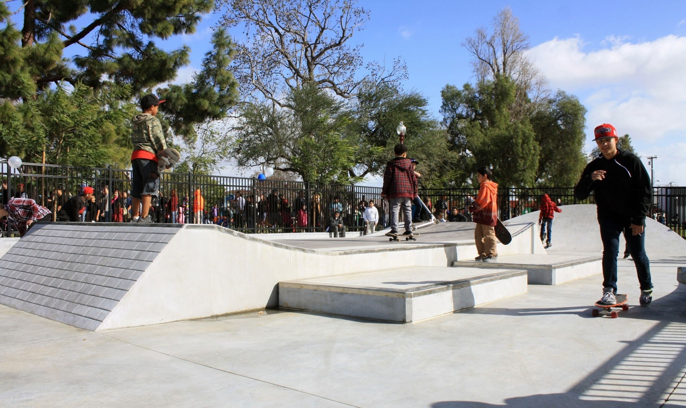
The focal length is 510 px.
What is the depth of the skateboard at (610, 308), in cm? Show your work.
Endpoints: (591, 313), (627, 300)
Actual size ≈ 36.4 cm
Apparent size = √((627 − 591)² + (313 − 300)²) = 38 px
Distance from the camera = focal length × actual size / apparent size = 510 × 36.4 / 38 = 488.5 cm
